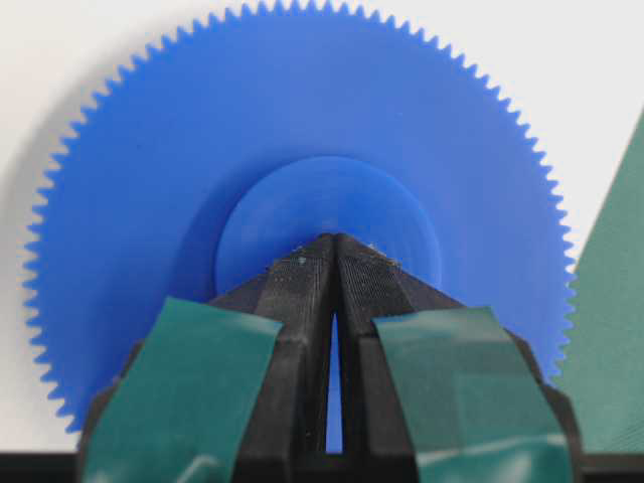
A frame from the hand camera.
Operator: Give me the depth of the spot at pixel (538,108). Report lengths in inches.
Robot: Looks like 7.2 inches.
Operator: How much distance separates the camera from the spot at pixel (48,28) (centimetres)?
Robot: 14.8 centimetres or so.
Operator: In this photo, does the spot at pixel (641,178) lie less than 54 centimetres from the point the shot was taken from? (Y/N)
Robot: Y
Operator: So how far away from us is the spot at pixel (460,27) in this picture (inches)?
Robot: It's roughly 6.9 inches from the lens.
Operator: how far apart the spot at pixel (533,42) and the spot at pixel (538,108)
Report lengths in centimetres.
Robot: Just about 1.8 centimetres.
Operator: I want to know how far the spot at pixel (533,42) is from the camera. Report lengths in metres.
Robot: Estimated at 0.182 metres.
